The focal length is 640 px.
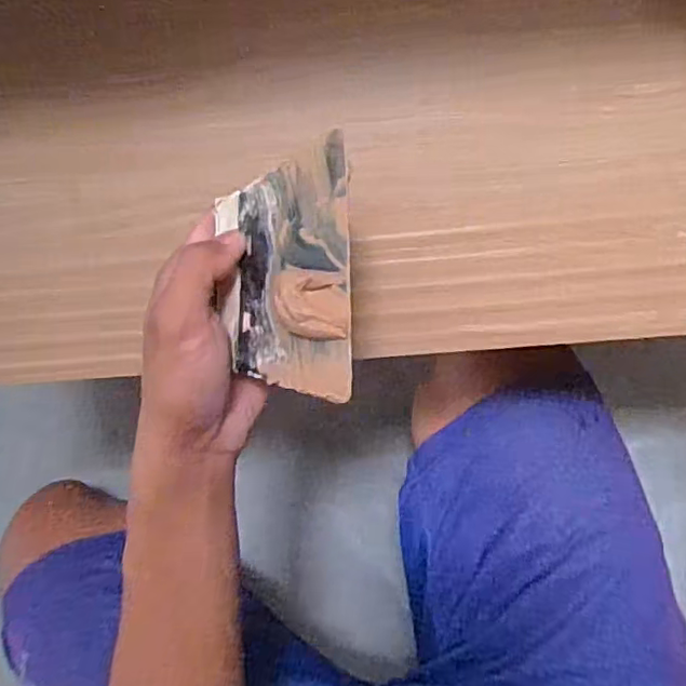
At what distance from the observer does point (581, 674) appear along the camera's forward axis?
0.435 meters

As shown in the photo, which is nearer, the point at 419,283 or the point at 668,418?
the point at 419,283

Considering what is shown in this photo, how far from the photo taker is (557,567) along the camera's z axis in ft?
1.476

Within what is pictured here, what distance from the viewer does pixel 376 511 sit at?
26.94 inches

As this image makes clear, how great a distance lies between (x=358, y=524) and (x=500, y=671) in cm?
25.1

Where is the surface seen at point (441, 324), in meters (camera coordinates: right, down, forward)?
(0.055, -0.013, 0.361)

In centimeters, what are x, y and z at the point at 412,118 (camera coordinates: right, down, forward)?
(3.8, -12.7, 34.3)

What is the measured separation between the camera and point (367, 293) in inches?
13.64

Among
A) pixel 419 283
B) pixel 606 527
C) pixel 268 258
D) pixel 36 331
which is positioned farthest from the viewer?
pixel 606 527

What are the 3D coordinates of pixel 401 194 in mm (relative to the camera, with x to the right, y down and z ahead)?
(32, -84, 347)

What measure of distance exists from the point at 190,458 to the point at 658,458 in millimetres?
513

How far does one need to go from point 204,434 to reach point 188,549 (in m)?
0.061

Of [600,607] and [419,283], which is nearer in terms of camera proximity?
[419,283]

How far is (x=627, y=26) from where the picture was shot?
321 millimetres

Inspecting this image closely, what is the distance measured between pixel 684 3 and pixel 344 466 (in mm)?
511

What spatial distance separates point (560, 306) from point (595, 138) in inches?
3.71

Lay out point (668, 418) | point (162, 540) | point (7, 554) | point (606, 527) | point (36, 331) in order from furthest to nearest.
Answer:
point (668, 418)
point (7, 554)
point (606, 527)
point (36, 331)
point (162, 540)

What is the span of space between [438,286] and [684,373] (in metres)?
0.400

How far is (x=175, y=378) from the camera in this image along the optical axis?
0.280 m

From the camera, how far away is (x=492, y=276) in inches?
14.20

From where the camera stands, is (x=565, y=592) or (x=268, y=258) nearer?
(x=268, y=258)

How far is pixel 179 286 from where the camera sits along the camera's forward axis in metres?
0.277

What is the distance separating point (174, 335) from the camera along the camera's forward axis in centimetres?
27.7
